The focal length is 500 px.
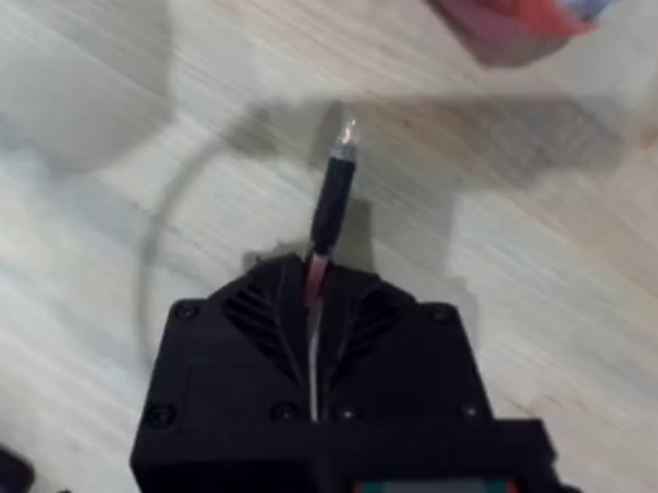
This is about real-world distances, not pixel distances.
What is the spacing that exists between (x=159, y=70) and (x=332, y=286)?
0.392 ft

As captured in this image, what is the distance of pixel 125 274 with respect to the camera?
0.23 metres

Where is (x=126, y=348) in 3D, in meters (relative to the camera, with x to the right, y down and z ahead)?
(-0.098, 0.049, 0.240)

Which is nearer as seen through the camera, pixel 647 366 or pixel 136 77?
pixel 136 77

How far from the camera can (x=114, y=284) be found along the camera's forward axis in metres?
0.23

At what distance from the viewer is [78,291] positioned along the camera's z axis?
0.23 m

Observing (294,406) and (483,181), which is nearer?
(294,406)

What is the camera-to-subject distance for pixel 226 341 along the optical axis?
150 millimetres

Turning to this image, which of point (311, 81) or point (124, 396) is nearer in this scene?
point (311, 81)

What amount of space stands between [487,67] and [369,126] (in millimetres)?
53

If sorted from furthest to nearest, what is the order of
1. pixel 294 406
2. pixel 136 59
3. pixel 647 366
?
pixel 647 366
pixel 136 59
pixel 294 406

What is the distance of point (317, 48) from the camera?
8.12 inches

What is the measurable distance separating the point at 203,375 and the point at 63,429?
16.3cm

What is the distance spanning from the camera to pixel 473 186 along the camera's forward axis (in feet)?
0.71

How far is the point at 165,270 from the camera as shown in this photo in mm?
231

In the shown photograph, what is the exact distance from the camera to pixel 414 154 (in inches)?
8.47

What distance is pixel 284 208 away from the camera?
222 millimetres

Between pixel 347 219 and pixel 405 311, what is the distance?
2.65 inches

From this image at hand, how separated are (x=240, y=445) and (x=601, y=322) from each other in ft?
0.60

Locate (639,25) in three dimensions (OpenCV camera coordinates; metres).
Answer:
(0.122, -0.088, 0.201)

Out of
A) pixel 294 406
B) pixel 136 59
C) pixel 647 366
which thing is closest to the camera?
pixel 294 406

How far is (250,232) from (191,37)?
0.09 meters

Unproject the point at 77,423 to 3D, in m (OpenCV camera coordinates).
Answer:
(-0.127, 0.090, 0.250)
